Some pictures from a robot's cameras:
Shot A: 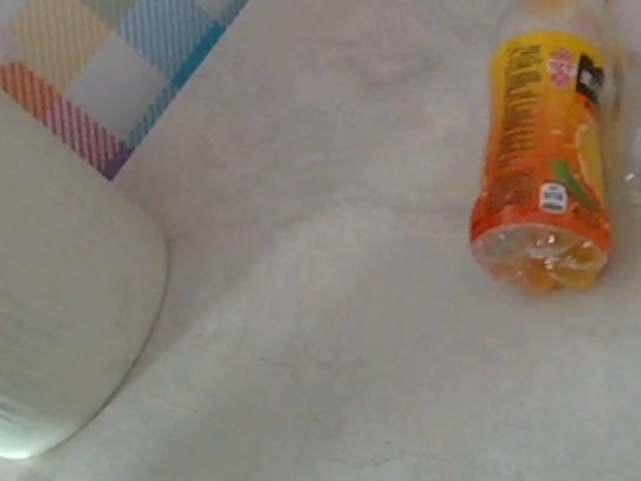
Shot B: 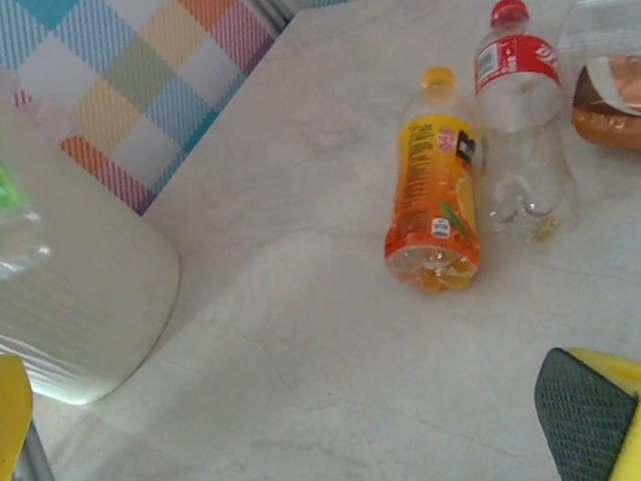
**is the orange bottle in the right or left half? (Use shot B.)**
Right.

